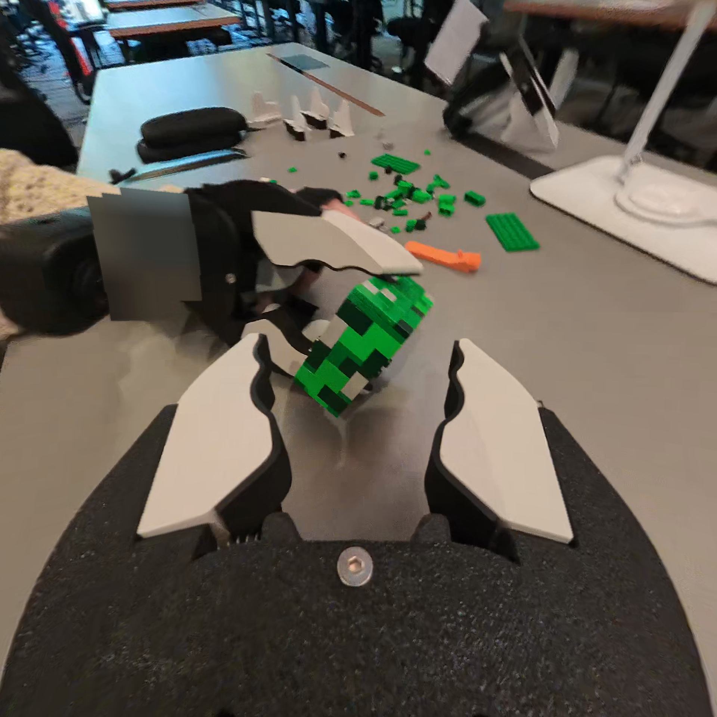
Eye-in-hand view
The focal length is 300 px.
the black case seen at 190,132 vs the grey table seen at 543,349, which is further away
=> Between the black case seen at 190,132 and the grey table seen at 543,349, the object deeper in the scene is the black case.
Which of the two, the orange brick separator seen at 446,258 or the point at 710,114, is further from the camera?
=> Given the orange brick separator seen at 446,258 and the point at 710,114, the farther one from the lens is the point at 710,114.
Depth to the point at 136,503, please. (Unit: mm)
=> The camera is separated from the point at 136,503 by 62 mm.
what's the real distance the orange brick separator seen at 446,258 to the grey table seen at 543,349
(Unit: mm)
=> The distance of the orange brick separator seen at 446,258 from the grey table seen at 543,349 is about 120 mm.
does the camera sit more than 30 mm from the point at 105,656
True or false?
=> True
